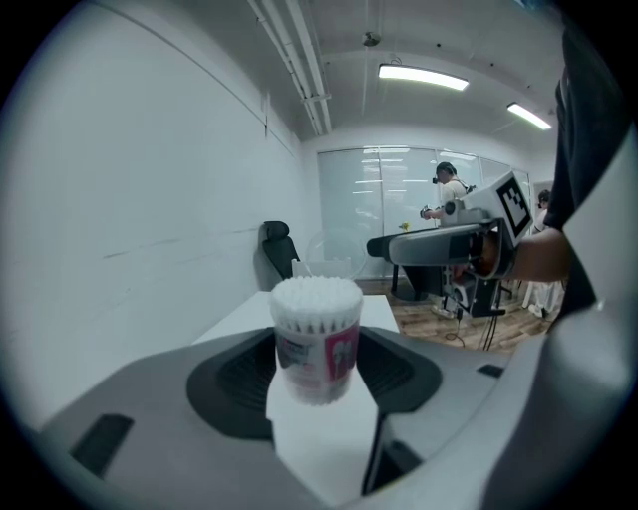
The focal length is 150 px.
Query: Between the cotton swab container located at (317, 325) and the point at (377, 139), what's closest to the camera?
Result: the cotton swab container located at (317, 325)
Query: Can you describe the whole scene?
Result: A wide-angle view looks out past a gripper's grey and black jaws into a bright room with white walls, ceiling lights and a wood-look floor. A black chair stands by the left wall, and glass panels line the back. On the right, someone's arm is next to a second gripper-like device with a black-and-white marker, and a person in a white top and dark headgear stands further back.
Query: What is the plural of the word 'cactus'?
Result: Cacti or cactuses.
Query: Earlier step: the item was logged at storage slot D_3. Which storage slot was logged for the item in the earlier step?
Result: The item was logged at storage slot D_3.
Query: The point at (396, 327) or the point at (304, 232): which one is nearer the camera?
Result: the point at (396, 327)
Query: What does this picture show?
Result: A gripper holds a clear tub of white cotton swabs above a white table, with people and equipment in the room behind.
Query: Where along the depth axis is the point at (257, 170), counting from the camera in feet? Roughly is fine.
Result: 4 ft
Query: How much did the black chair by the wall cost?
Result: Can't tell from the photo.
